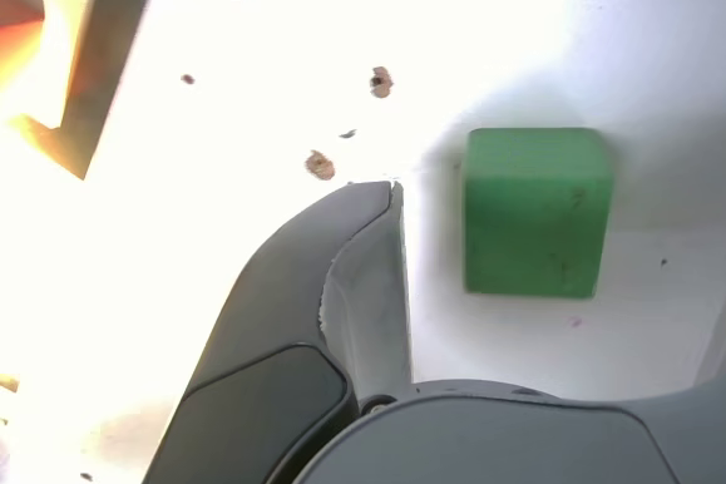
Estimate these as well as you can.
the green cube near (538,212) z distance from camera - 13 cm
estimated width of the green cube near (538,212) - 4 cm
